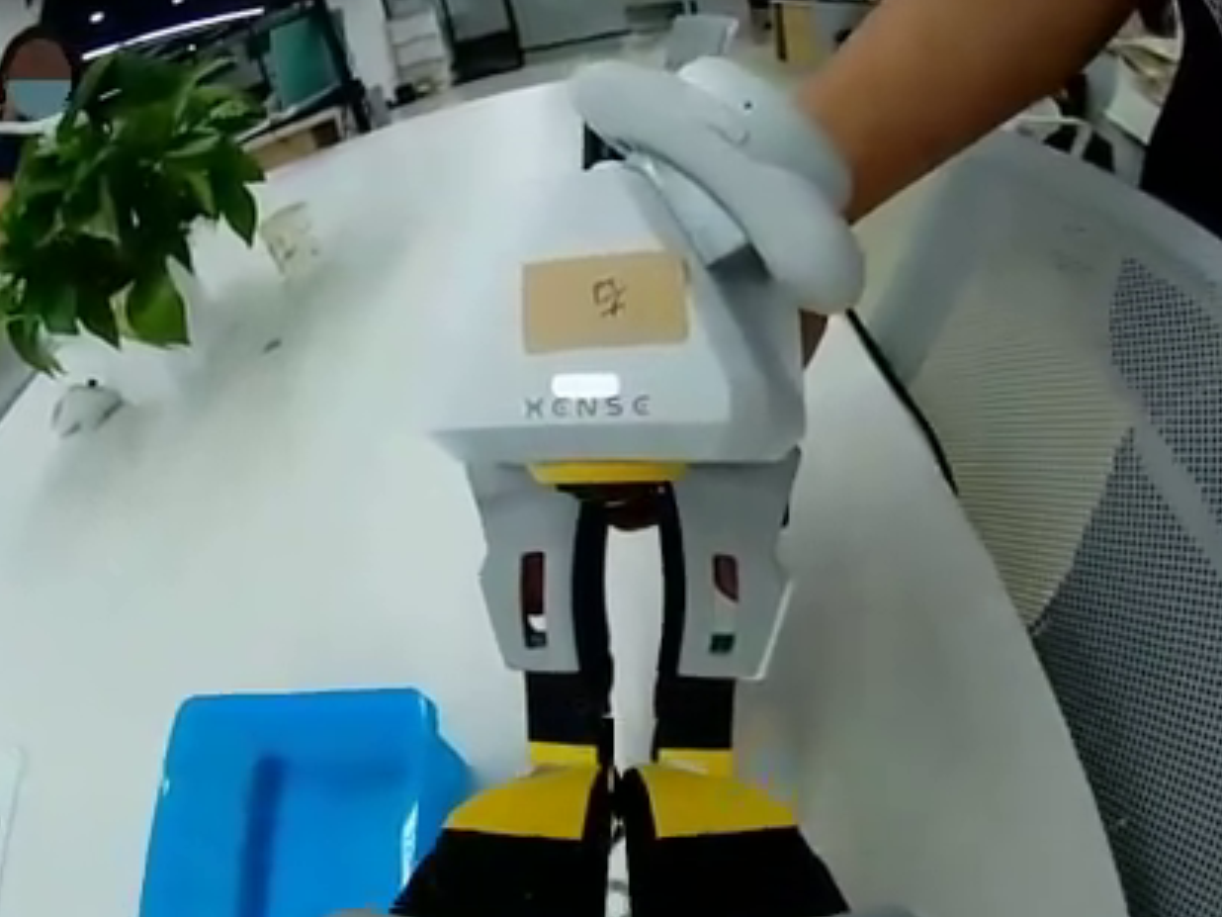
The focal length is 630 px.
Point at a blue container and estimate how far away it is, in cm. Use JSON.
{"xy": [301, 805], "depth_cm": 21.8}
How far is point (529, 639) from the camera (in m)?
0.170
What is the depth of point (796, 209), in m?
0.085
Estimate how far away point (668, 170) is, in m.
0.094
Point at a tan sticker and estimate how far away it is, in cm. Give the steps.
Location: (606, 301)
Edges: (522, 308), (685, 295)
Size in pixels = sqrt((685 - 522)^2 + (308 - 295)^2) = 164 px
Real size ≈ 2.5 cm
Depth = focal length * real size / size in pixels = 630 * 2.5 / 164 = 9.6 cm
